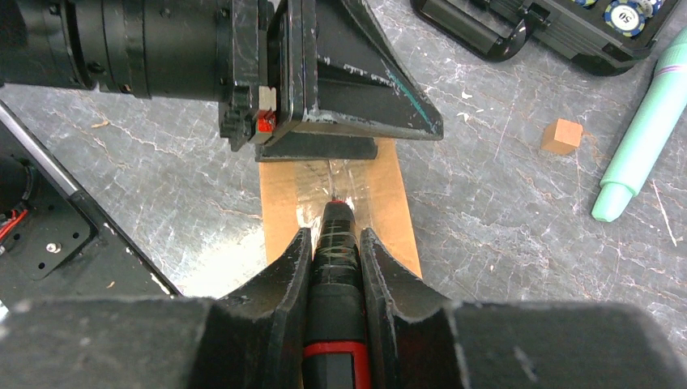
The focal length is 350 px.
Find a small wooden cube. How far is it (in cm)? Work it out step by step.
Position in the image: (561, 139)
Endpoints: (557, 153), (566, 121)
Size in the image = sqrt((566 - 557)^2 + (153 - 121)^2) = 33 px
True size ≈ 3.3 cm
Depth = focal length * true size / size in the image = 350 * 3.3 / 33 = 35.0 cm
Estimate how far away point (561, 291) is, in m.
0.337
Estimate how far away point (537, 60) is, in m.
0.389
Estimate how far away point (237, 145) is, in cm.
18.0
